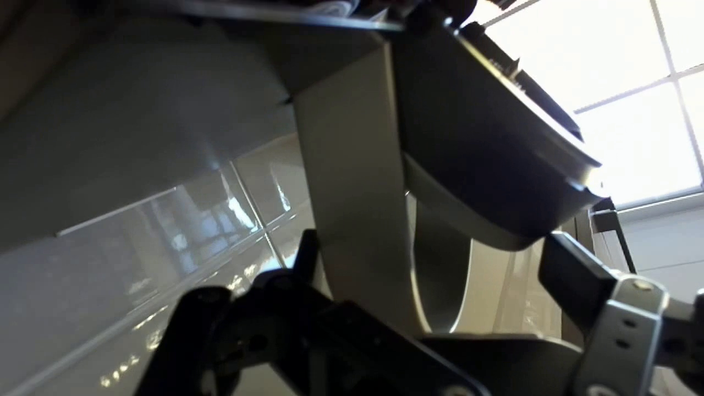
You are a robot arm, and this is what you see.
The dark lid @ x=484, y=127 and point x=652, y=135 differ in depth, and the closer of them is the dark lid @ x=484, y=127.
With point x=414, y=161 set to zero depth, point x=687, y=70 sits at 248 cm.
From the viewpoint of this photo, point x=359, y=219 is 13 cm away.
